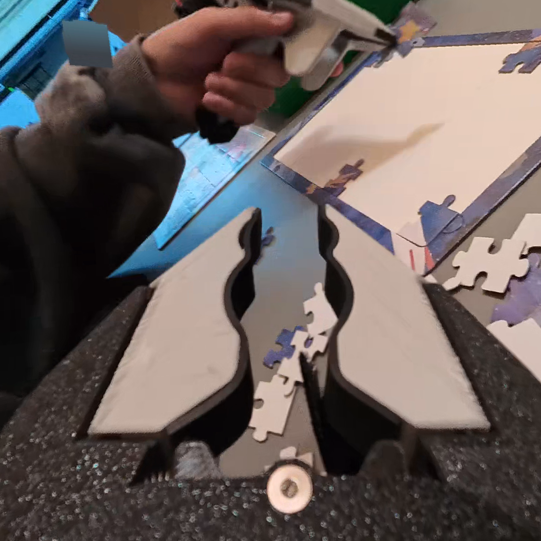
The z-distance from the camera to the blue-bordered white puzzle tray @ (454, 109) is 28.1 cm.
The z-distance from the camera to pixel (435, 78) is 32.4 cm.
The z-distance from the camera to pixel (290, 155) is 41.9 cm.
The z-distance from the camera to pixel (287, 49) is 27.6 cm.
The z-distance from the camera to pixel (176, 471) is 6.1 cm.
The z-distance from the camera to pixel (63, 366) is 7.9 cm.
